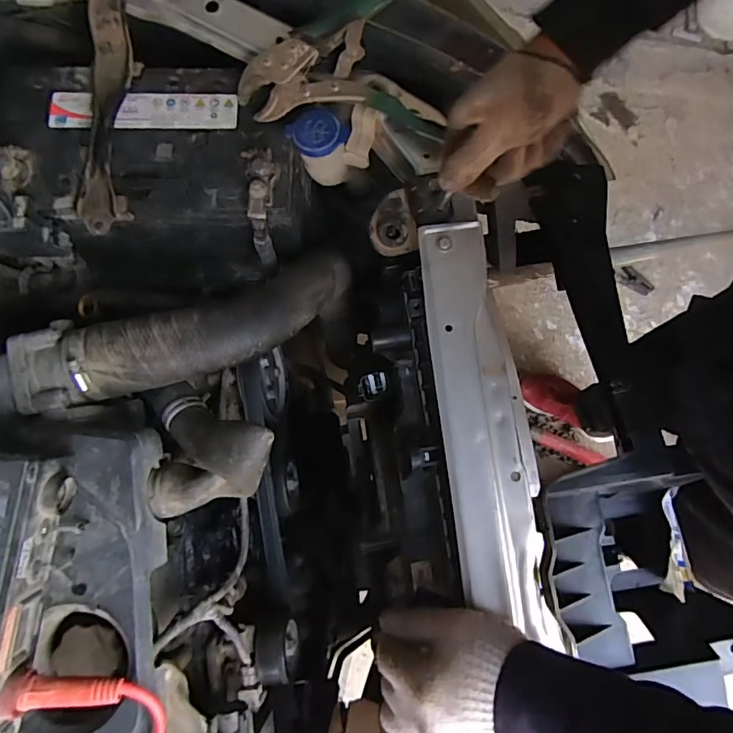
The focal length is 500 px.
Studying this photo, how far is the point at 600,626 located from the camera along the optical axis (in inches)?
19.04

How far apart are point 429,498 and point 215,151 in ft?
1.379

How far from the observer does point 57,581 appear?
1.468ft

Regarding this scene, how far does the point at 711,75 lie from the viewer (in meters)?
1.499

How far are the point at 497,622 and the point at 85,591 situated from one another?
1.124ft

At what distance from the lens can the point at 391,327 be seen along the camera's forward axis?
1.732 feet

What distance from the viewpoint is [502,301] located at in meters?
1.419

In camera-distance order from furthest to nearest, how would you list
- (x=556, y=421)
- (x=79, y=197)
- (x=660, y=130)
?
1. (x=660, y=130)
2. (x=556, y=421)
3. (x=79, y=197)

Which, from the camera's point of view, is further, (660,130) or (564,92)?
(660,130)

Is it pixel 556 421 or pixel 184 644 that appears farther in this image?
pixel 556 421

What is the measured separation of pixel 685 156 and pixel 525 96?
1473 mm

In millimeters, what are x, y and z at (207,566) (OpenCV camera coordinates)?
(-166, 211, 562)

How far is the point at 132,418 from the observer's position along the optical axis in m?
0.555

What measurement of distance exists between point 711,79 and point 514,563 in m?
1.797

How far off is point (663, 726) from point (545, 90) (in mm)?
442

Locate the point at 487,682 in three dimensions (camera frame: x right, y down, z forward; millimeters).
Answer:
(93, 234, 384)

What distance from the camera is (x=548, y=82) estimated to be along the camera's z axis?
1.190ft

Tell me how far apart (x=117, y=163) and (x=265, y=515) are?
16.85 inches

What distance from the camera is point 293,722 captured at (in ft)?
2.123

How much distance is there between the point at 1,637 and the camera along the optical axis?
0.390m

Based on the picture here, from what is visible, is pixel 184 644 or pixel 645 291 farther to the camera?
pixel 645 291

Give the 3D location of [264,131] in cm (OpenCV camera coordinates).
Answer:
(-10.3, -24.5, 51.5)

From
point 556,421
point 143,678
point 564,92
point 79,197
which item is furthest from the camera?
point 556,421
